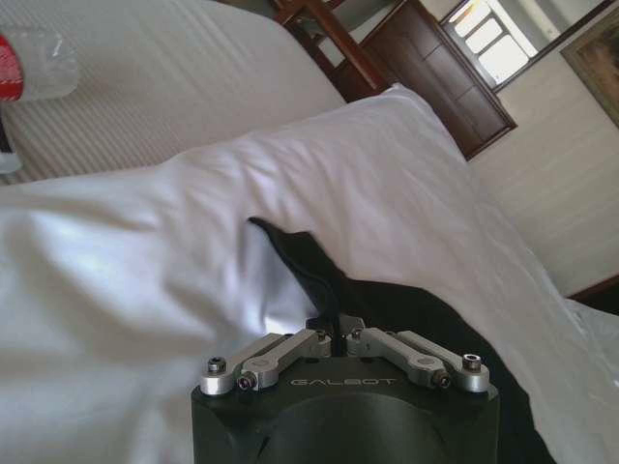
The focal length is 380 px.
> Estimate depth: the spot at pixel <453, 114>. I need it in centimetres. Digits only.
264.2
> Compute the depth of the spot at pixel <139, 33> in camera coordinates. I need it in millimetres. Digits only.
615
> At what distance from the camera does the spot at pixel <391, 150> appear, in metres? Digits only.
0.687
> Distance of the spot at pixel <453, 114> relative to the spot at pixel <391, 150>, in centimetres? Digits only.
223.7
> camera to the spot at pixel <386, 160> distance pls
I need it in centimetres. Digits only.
60.2
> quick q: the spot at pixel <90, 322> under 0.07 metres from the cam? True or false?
False.
